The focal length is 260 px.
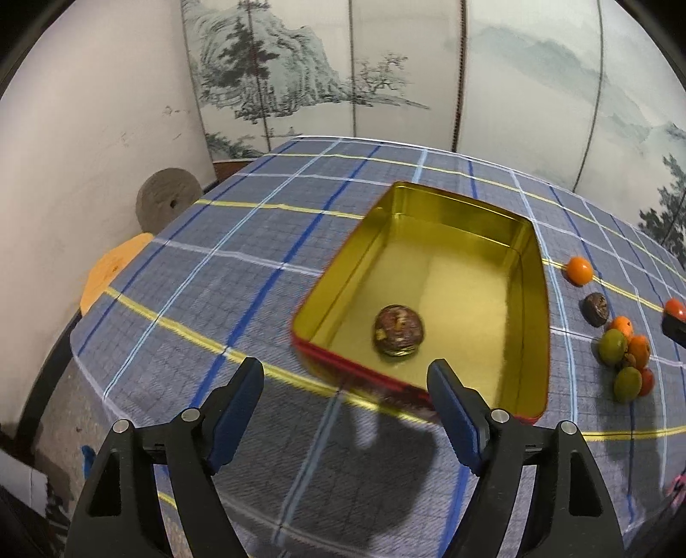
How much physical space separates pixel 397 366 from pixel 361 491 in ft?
0.318

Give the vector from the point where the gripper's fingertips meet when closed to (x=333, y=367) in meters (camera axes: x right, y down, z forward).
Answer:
(-0.006, 0.011, 0.022)

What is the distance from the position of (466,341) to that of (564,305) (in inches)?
5.82

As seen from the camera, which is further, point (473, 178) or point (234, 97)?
point (234, 97)

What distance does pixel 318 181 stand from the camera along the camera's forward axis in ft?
1.331

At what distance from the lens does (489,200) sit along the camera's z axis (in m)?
0.363

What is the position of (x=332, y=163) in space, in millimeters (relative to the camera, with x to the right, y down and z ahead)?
(-22, -239, 457)

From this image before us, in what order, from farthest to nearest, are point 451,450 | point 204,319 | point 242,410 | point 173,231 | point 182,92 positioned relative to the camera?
point 182,92, point 173,231, point 204,319, point 451,450, point 242,410

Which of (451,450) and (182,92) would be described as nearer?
(451,450)

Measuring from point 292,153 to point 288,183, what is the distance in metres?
0.170

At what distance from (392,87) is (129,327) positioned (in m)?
1.066

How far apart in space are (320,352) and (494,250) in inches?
9.67

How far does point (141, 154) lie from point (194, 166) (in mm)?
407

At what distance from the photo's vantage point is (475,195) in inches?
14.61

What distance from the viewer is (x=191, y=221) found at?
0.353m

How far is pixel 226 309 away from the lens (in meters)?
0.236

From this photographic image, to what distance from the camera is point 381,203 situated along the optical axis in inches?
10.51

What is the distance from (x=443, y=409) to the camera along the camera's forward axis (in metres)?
0.089

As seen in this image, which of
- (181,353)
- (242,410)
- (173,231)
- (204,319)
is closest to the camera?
(242,410)

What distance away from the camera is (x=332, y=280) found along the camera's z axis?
0.209 metres

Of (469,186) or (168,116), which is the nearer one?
(469,186)

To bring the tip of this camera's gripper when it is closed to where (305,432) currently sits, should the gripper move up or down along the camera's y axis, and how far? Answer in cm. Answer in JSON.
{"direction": "down", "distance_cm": 6.2}

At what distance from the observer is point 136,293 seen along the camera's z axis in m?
0.255

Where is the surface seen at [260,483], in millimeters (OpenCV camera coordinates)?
(-55, 127, 133)

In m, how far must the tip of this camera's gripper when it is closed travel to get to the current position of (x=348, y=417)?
0.066

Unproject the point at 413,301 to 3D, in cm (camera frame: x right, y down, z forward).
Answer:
(6.3, 1.0, 23.2)

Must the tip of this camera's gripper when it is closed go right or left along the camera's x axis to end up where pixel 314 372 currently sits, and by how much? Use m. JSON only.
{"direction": "left", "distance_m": 0.022}
